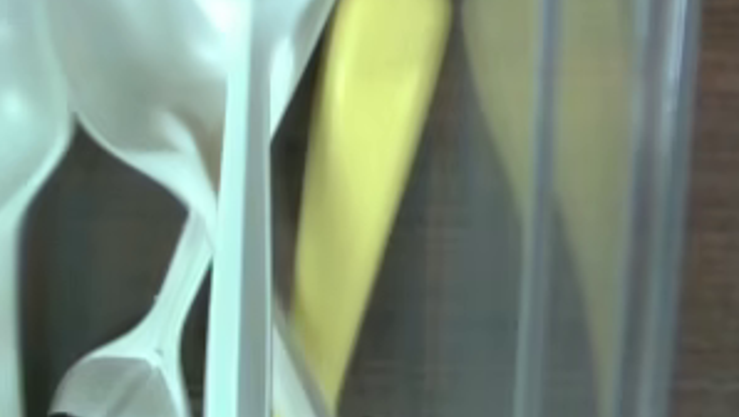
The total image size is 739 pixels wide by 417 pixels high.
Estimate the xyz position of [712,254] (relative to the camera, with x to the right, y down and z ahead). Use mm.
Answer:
(68, 9, 180)

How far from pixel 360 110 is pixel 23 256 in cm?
8.2

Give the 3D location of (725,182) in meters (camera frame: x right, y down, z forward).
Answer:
(0.070, -0.006, 0.177)

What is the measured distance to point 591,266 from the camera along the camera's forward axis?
179 millimetres

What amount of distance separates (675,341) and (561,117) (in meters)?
0.05

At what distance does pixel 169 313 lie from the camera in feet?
0.54

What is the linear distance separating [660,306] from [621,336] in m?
0.01

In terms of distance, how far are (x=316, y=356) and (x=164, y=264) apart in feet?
0.12

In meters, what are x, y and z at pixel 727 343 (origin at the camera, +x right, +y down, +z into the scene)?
(0.072, 0.027, 0.183)

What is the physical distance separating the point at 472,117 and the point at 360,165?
0.03 metres

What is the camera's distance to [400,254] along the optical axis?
178mm

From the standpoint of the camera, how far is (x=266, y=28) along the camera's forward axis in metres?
0.14

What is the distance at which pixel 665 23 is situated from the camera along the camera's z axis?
0.17m

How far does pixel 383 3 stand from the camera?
149 mm

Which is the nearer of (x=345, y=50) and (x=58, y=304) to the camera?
(x=345, y=50)

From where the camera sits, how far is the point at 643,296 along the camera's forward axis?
0.18 metres

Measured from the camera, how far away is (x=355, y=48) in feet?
0.49

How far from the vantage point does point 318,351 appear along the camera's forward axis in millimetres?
159

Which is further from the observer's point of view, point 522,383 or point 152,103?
point 522,383
